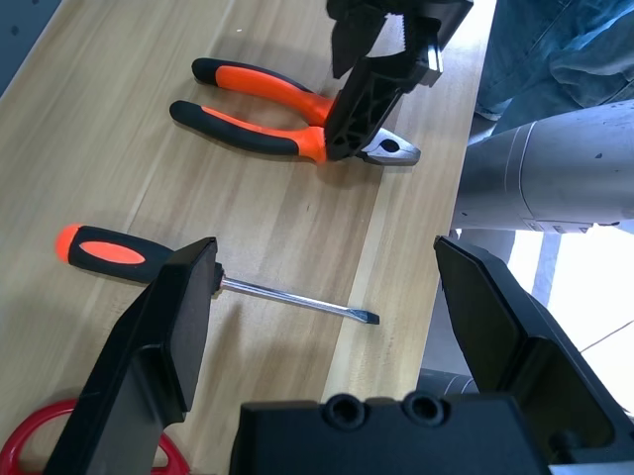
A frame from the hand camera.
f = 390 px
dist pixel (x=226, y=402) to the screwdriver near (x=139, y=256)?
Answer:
9.8 cm.
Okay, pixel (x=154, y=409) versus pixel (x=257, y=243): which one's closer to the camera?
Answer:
Pixel (x=154, y=409).
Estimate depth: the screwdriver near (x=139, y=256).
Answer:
22.1 cm.
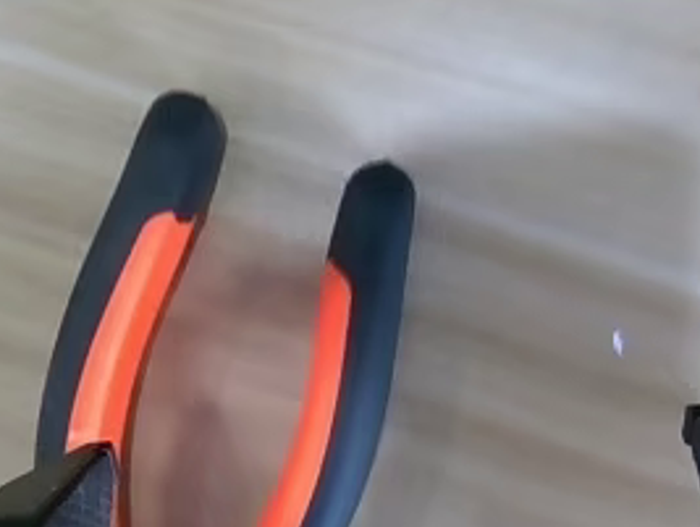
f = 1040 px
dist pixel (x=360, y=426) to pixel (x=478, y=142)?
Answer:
5.2 cm.
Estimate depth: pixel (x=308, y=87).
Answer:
18.2 cm.
